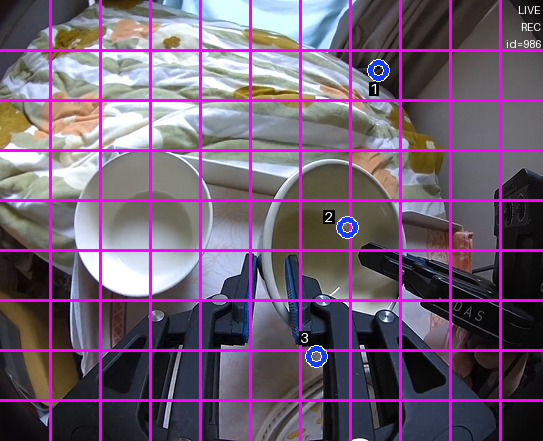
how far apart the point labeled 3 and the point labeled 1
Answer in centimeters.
About 135.4cm
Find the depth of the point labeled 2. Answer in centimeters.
About 16.4cm
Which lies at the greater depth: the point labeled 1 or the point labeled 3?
The point labeled 1
